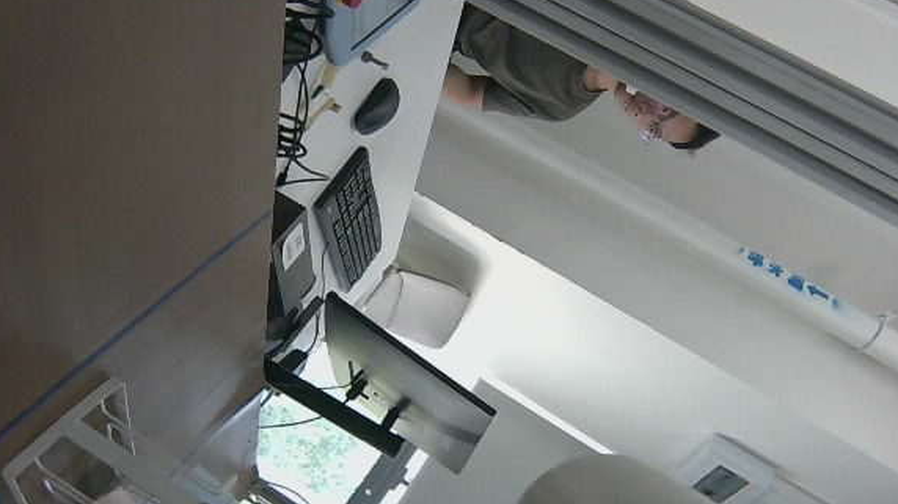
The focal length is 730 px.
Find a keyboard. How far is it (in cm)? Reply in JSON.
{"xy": [347, 204], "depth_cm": 133.0}
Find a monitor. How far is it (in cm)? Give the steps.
Pixel: (410, 398)
Edges: (325, 335), (476, 443)
Apparent size = sqrt((476 - 325)^2 + (443 - 335)^2) = 186 px
Real size: about 31.1 cm
Distance from the camera = focal length * real size / apparent size = 730 * 31.1 / 186 = 122.1 cm
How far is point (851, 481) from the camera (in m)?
2.421
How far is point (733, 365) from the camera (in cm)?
238.1
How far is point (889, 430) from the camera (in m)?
2.354
